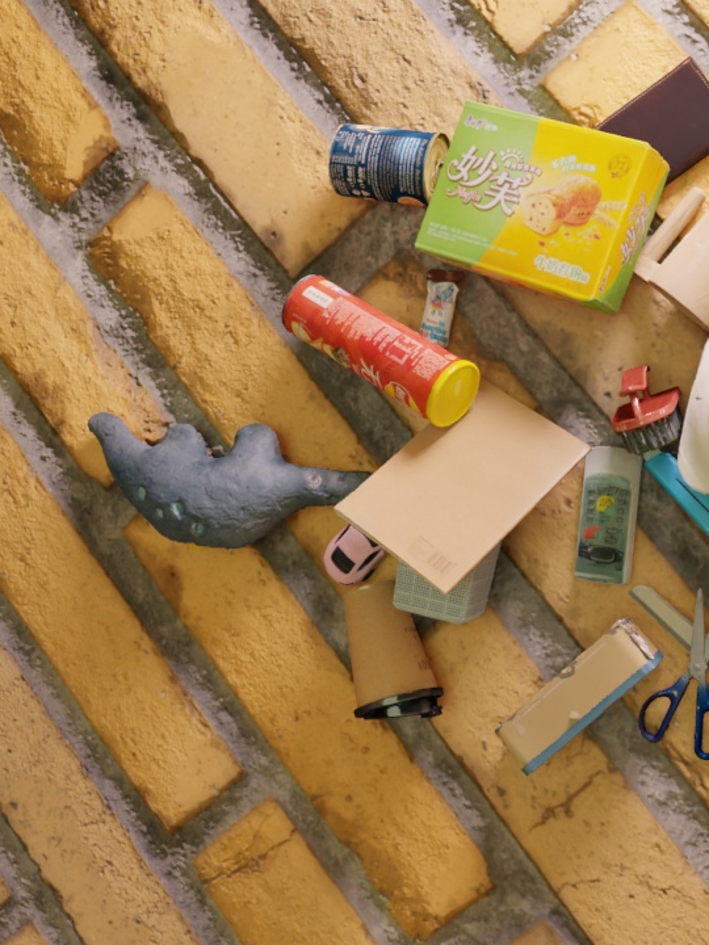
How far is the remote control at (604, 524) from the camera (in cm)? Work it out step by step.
Edge pixels: (615, 446), (600, 582)
Physical size across the view ≈ 13.4 cm
Apparent size = √((615 − 600)² + (582 − 446)²) = 137 px
Focal length ≈ 1200 px
Distance from the camera = focal length × physical size ÷ apparent size = 1200 × 13.4 ÷ 137 = 117.4 cm
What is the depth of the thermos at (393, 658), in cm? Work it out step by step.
Edge pixels: (386, 580), (400, 718)
Physical size across the view ≈ 14.1 cm
Apparent size = √((400 − 386)² + (718 − 580)²) = 139 px
Distance from the camera = focal length × physical size ÷ apparent size = 1200 × 14.1 ÷ 139 = 121.7 cm
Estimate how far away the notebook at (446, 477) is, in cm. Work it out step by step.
Edge pixels: (532, 409), (389, 553)
Physical size across the view ≈ 19.7 cm
Apparent size = √((532 − 389)² + (553 − 409)²) = 203 px
Distance from the camera = focal length × physical size ÷ apparent size = 1200 × 19.7 ÷ 203 = 116.5 cm
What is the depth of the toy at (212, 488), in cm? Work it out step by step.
Edge pixels: (104, 455), (368, 475)
Physical size across the view ≈ 28.5 cm
Apparent size = √((368 − 104)² + (475 − 455)²) = 265 px
Distance from the camera = focal length × physical size ÷ apparent size = 1200 × 28.5 ÷ 265 = 129.1 cm
